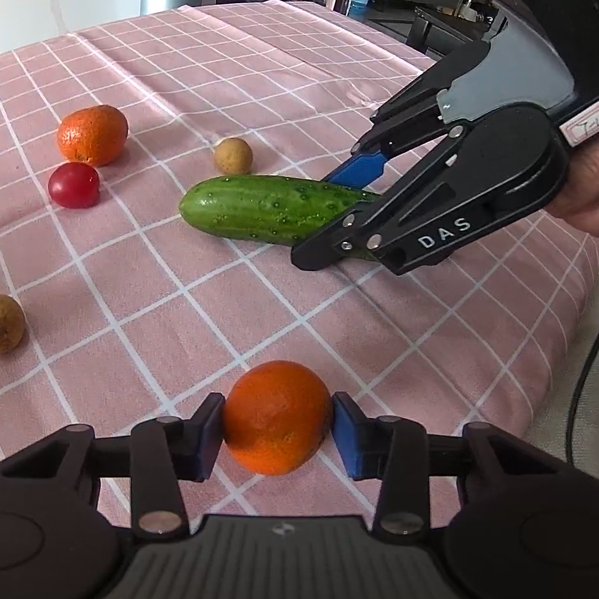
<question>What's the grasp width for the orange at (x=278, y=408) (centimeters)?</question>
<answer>3.7 cm.</answer>
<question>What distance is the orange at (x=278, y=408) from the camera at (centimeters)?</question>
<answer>13.6 cm.</answer>
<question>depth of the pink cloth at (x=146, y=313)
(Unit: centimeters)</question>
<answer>19.1 cm.</answer>
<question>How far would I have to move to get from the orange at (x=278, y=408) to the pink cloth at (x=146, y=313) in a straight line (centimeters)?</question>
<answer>9.0 cm.</answer>
